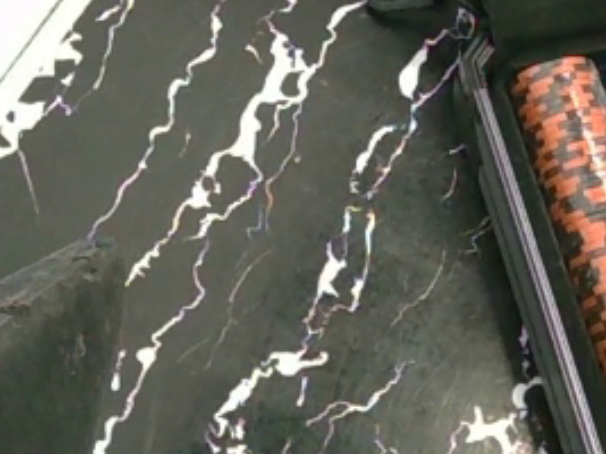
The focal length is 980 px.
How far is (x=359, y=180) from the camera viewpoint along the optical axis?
1.391 feet

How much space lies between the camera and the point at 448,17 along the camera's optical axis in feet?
1.466

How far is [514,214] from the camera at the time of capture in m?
0.366

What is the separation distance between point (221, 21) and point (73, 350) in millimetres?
337

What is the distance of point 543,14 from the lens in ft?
1.244

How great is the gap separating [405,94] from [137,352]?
0.519 ft

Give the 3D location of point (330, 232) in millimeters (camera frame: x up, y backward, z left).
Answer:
(-2, -417, -13)

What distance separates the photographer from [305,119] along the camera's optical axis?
435 mm

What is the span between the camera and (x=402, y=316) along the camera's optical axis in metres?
0.404

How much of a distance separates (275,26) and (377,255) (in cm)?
11.9

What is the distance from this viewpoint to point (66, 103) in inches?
17.50

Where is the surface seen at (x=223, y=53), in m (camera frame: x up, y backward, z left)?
(0.079, -0.448, 0.035)

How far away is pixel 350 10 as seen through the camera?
1.482 ft

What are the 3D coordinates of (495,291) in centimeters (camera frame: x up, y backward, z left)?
(-2.7, -40.5, -8.1)

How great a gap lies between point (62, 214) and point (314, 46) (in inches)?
5.17

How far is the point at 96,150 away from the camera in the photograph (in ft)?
1.430
